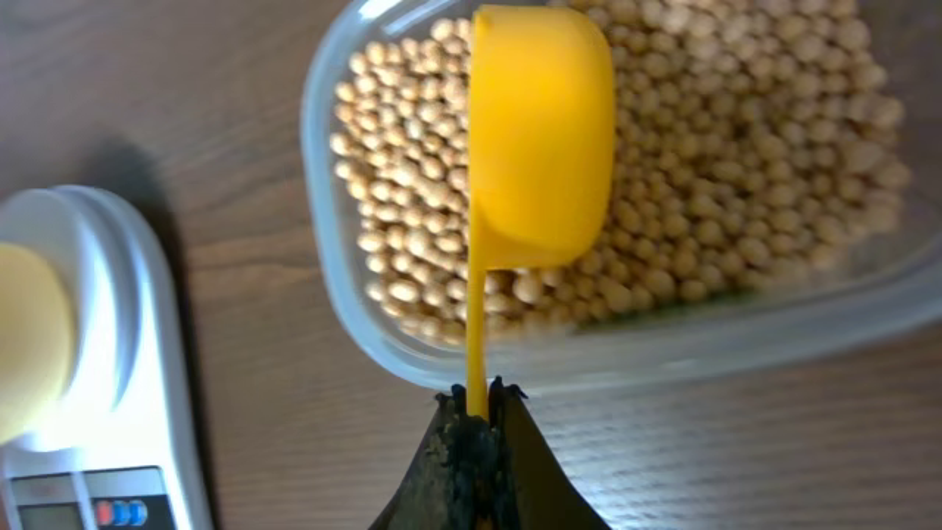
Query: From the wrist cam's point of view, where is the white scale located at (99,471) relative to the gripper's aim, horizontally and vertically in millimetres?
Result: You'd go 197 millimeters to the left and 136 millimeters down.
Query: gripper has to go right for the yellow scoop located at (540,112)?
Result: Yep.
Query: In the gripper frame, what's the up/down move from the current aim to the yellow scoop located at (540,112) in millimetres?
Result: Shift 58 millimeters up to line up.
Query: After going 230 millimeters forward, am I still short of the white scale?
Result: Nope.
Query: Suppose you drive the end effector forward by 20 millimeters. Would you still come up short of the yellow scoop located at (540,112)?
Result: Yep.
